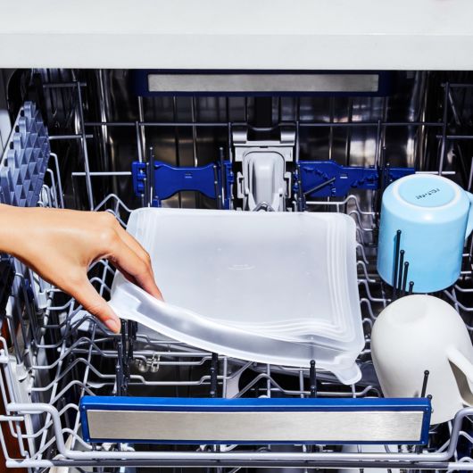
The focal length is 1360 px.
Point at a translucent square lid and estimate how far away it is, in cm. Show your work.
Location: (252, 283)
Endpoints: (118, 274), (359, 304)
Size in the image = √((359 - 118)² + (304 - 274)²) = 243 px
Actual size ≈ 25.0 cm
Depth = focal length × actual size / size in the image = 1360 × 25.0 / 243 = 139.9 cm
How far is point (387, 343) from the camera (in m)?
1.314
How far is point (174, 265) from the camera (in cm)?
142.1
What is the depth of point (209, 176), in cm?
158.4
